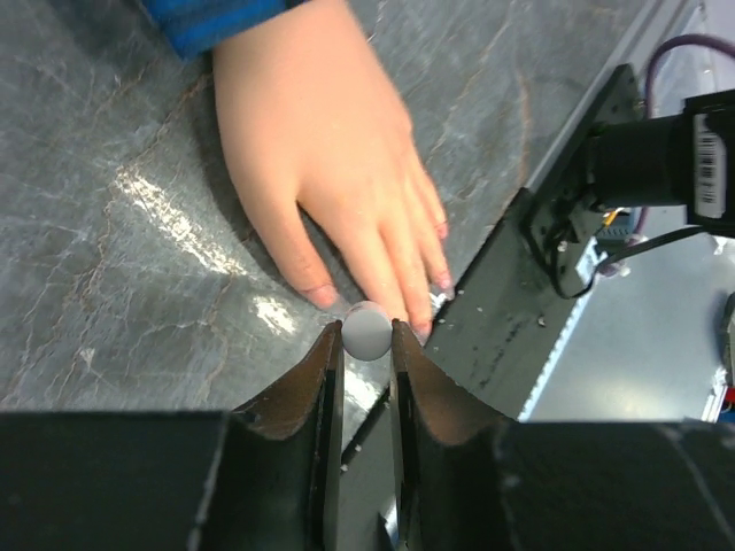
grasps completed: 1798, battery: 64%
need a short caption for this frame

Gripper holding a round object near a hand

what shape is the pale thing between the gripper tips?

Round, like a disc

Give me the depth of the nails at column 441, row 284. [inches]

About 9.9 inches.

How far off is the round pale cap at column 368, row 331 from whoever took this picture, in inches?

The depth is 5.4 inches.

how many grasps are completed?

1798 grasps

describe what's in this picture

A dark two-finger gripper holds a small round pale object next to a hand resting on a grey marbled surface, with black hardware and cables off to the right.

